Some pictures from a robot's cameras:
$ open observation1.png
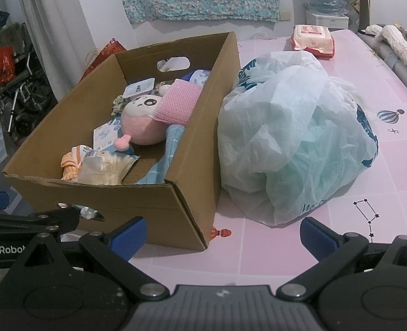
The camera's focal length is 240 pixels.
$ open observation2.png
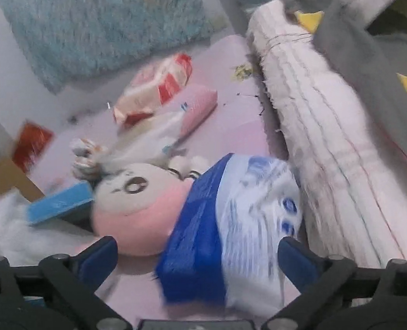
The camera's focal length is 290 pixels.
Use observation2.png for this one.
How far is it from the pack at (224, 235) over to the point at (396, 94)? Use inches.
Around 7.0 inches.
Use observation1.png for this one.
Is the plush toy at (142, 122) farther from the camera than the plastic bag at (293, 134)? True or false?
True.
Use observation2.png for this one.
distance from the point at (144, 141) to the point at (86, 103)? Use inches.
Around 70.7 inches.
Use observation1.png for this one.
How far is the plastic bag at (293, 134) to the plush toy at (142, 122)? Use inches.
Around 9.1 inches.
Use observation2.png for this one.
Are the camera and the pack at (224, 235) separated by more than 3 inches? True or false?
True.
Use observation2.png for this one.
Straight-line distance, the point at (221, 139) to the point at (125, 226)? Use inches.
Around 6.9 inches.
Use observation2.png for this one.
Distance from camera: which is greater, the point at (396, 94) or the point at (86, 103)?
The point at (86, 103).
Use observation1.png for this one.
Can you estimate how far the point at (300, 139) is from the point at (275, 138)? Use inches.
Around 0.8 inches.
